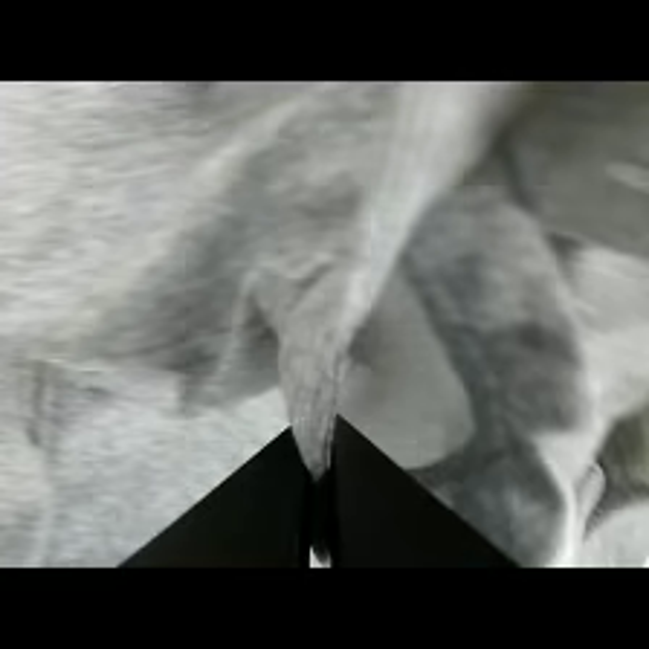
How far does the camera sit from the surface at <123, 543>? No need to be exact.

around 29 cm

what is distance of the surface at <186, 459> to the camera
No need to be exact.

around 29 cm

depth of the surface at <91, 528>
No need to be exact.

around 28 cm

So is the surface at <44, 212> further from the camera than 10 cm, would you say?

yes

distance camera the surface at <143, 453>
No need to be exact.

around 28 cm

